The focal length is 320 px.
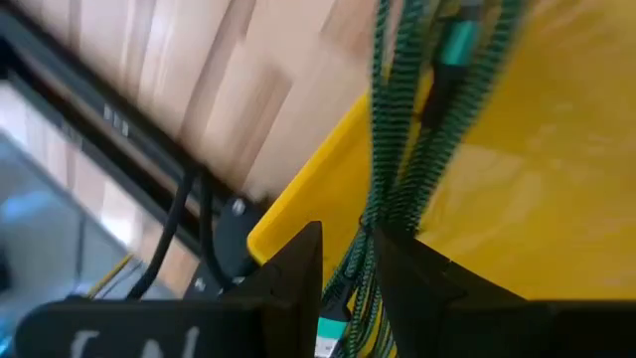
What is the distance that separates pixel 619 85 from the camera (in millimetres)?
129

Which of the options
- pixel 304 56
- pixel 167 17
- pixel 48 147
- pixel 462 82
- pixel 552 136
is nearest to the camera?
pixel 462 82

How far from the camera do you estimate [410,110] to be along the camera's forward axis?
10.5 cm

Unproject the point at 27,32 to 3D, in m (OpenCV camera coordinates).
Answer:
(-0.245, -0.125, 0.267)

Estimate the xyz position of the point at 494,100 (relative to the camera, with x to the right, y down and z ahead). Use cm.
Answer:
(8.1, -3.8, 14.9)

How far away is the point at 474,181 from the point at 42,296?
15.420ft

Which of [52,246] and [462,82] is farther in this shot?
[52,246]

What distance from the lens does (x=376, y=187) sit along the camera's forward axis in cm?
11.0

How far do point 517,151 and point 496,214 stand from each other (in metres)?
0.04

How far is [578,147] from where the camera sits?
143 mm

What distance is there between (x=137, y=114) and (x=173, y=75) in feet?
0.18

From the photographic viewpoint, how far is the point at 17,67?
30.0 centimetres

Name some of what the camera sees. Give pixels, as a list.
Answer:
- green-and-black braided USB cable (397, 170)

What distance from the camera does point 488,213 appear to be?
17.0 centimetres

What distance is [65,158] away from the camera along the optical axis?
351 millimetres

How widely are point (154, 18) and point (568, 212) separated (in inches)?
10.89

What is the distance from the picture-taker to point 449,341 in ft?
0.18

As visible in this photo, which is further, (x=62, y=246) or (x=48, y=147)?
(x=62, y=246)
